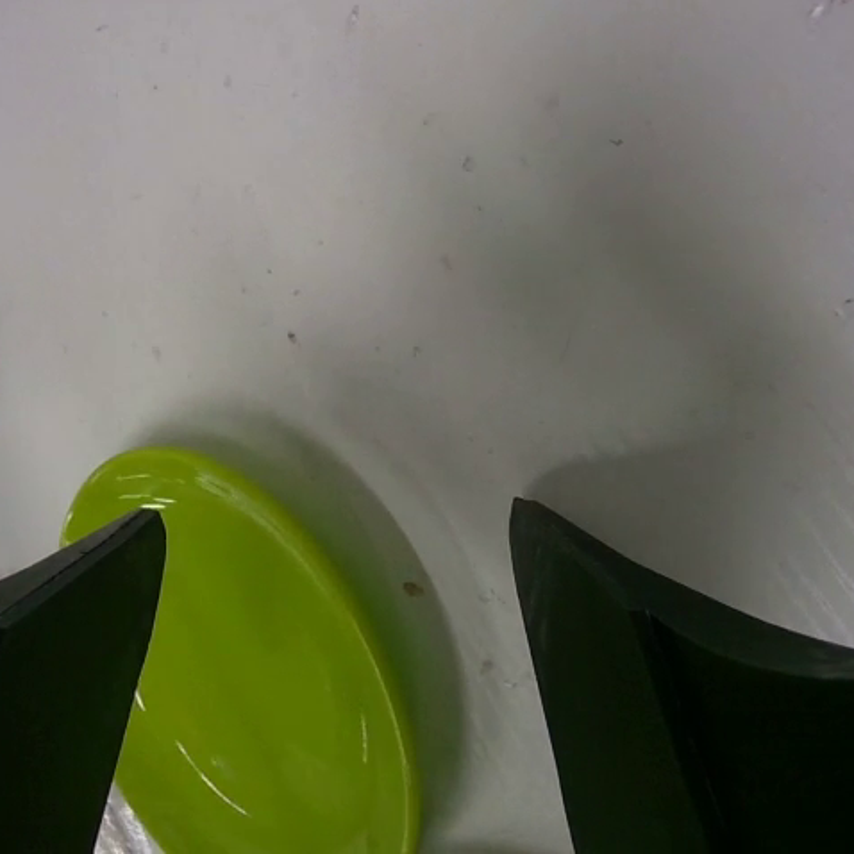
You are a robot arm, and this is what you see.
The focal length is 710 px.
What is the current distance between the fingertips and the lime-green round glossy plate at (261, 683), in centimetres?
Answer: 8.0 cm.
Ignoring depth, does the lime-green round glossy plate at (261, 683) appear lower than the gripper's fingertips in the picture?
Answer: Yes.
